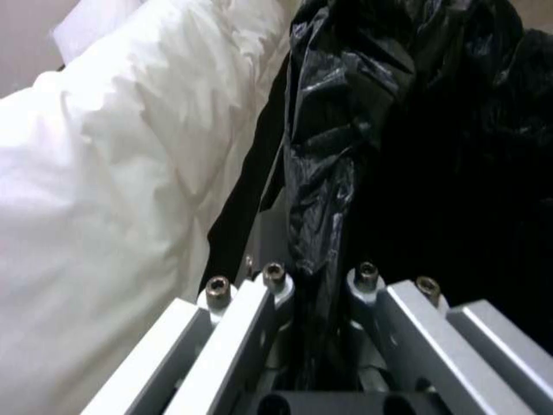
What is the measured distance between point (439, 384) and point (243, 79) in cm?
55.2

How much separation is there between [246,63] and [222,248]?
299 mm

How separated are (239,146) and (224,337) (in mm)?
463

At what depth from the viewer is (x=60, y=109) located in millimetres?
281

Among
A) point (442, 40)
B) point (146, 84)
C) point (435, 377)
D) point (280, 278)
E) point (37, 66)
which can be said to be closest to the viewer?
point (435, 377)

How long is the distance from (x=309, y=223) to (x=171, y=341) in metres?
0.057

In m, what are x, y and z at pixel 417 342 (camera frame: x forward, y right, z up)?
(0.074, 0.038, -0.027)

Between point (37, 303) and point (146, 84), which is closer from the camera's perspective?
point (37, 303)

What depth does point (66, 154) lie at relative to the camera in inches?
10.52

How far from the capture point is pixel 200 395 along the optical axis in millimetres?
62

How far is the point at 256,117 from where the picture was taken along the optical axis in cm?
62.3

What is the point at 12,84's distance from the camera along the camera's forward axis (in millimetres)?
1785

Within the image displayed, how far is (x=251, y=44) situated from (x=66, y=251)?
1.689ft

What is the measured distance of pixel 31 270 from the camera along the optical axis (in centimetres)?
22.5

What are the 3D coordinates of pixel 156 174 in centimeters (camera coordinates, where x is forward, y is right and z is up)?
(33.8, -14.3, 2.9)

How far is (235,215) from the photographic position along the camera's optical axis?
57.6cm

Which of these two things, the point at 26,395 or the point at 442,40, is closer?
the point at 442,40

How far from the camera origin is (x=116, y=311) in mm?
267

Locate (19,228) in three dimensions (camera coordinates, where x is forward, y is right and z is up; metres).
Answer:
(0.226, -0.209, -0.013)

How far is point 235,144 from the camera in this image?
513 mm

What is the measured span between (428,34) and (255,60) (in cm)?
54.6

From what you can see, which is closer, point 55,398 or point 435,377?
point 435,377

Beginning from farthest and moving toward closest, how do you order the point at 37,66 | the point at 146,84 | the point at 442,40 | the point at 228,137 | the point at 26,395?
the point at 37,66
the point at 228,137
the point at 146,84
the point at 26,395
the point at 442,40
